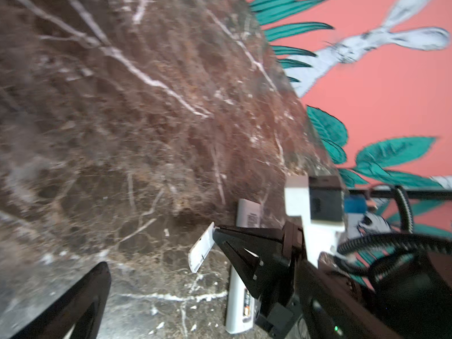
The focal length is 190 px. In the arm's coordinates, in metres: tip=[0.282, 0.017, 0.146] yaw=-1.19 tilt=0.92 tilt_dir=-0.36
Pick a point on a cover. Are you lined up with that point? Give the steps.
Cover: pixel (200, 251)
Going straight down, the gripper lands at: (109, 232)
Offset right in the image ≈ 0.085 m
Offset up in the image ≈ -0.023 m
Image right, in the arm's axes = (cos(yaw), sin(yaw)) = (cos(-1.19), sin(-1.19)) = (0.372, -0.928)
Image up, in the arm's axes = (-sin(yaw), cos(yaw)) = (0.928, 0.372)
Move = offset right · image right + offset up · image up = 0.085 · (0.372, -0.928) + (-0.023) · (0.928, 0.372) = (0.010, -0.087) m
Goal = tip + move = (0.282, 0.017) + (0.010, -0.087) = (0.292, -0.070) m
Length of the move = √(0.010² + (-0.087)²) = 0.088 m
Lined up (within 0.02 m)? 0.088 ≥ 0.02, so no
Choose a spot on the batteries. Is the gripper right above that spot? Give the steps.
Batteries: pixel (247, 305)
Going straight down, the gripper lands at: (109, 232)
Offset right in the image ≈ 0.204 m
Offset up in the image ≈ -0.124 m
Image right, in the arm's axes = (cos(yaw), sin(yaw)) = (cos(-1.19), sin(-1.19)) = (0.372, -0.928)
Image up, in the arm's axes = (-sin(yaw), cos(yaw)) = (0.928, 0.372)
Move = offset right · image right + offset up · image up = 0.204 · (0.372, -0.928) + (-0.124) · (0.928, 0.372) = (-0.039, -0.235) m
Goal = tip + move = (0.282, 0.017) + (-0.039, -0.235) = (0.243, -0.218) m
Length of the move = √((-0.039)² + (-0.235)²) = 0.238 m
Lined up (within 0.02 m)? 0.238 ≥ 0.02, so no
